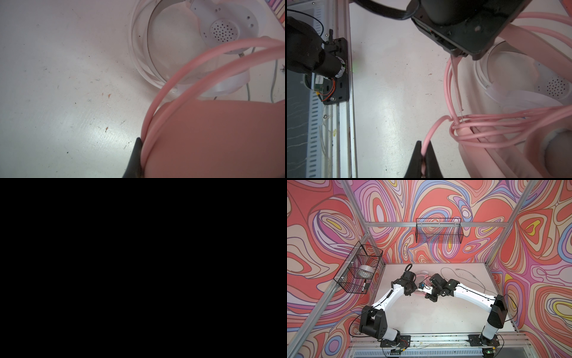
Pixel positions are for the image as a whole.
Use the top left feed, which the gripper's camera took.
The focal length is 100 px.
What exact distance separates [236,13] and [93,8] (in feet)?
0.77

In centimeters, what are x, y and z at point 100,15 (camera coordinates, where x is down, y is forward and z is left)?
(-11.9, 17.6, 7.6)

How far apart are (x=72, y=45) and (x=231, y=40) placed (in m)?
0.29

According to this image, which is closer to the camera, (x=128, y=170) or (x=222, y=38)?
(x=128, y=170)

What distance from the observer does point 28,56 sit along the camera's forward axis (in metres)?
0.16

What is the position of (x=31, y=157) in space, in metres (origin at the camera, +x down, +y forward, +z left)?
(0.113, 0.172, 0.193)

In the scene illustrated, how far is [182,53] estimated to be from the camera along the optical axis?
0.23 meters

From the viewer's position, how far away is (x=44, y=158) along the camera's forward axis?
0.582 ft

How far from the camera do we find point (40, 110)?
16.8cm

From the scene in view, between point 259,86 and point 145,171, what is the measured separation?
452 mm

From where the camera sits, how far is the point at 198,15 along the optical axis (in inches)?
8.05

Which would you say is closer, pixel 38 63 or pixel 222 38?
pixel 38 63

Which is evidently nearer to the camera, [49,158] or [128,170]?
[128,170]

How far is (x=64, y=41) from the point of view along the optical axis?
0.17 metres

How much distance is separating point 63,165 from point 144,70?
22.9 cm

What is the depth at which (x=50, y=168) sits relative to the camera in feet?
0.60

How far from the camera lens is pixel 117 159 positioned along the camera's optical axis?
0.21m
